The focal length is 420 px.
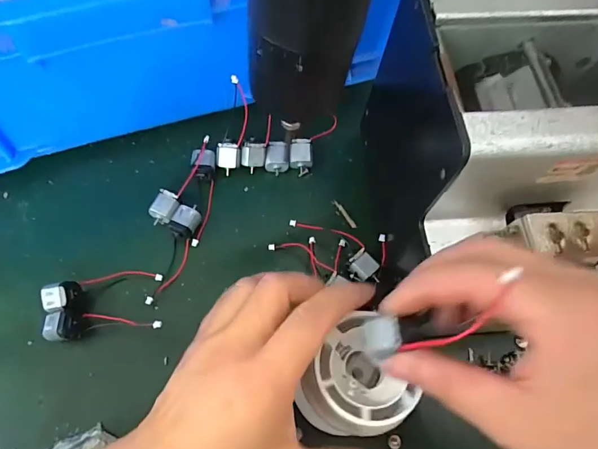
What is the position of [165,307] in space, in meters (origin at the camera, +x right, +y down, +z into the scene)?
(-0.098, 0.060, 0.297)

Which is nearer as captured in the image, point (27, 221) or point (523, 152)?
point (523, 152)

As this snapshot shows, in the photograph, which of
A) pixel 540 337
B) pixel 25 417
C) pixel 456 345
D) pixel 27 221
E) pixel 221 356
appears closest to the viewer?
pixel 540 337

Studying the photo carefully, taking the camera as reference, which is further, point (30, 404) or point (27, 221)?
point (27, 221)

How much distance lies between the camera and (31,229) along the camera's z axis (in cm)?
31.1

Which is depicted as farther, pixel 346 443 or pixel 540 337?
pixel 346 443

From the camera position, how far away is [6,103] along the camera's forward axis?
0.920 feet

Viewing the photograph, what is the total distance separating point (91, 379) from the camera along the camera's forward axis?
0.272 metres

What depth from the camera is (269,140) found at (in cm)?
34.6

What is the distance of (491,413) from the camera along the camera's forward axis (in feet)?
0.499

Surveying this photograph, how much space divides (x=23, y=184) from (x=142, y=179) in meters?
0.092

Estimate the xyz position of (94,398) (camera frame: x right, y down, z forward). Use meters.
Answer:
(-0.137, 0.115, 0.267)

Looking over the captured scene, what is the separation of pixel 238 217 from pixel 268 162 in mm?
51

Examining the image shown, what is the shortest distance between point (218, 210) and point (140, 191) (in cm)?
6.6

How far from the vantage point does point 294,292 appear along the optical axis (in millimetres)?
203

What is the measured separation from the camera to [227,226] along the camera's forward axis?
0.328m

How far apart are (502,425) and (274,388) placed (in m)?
0.085

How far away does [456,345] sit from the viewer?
16.3 centimetres

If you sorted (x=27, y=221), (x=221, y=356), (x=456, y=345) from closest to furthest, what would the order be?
(x=456, y=345)
(x=221, y=356)
(x=27, y=221)

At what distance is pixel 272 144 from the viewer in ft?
1.137

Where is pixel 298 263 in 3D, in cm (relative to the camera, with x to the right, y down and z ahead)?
(-0.1, 3.0, 31.8)

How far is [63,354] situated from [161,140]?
0.183 metres
